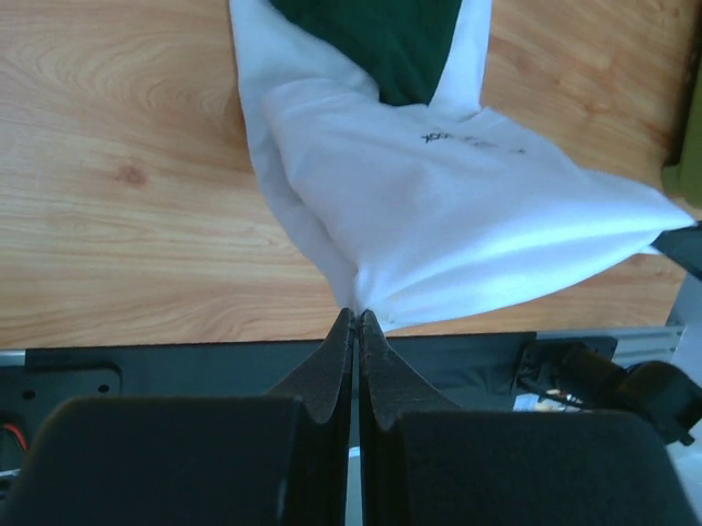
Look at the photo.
The estimated depth of the spot at pixel 578,61 from the camera is 40.5 cm.
The image puts the spot at pixel 155,477 at a depth of 3.0 cm.
The spot at pixel 295,287 and the spot at pixel 370,368 sit about 25.0 cm from each other.
Out of the spot at pixel 70,323 and the spot at pixel 370,368, closest to the camera is the spot at pixel 370,368.
Measured from the camera, the farther of the spot at pixel 337,133 and the spot at pixel 295,287 is the spot at pixel 295,287.
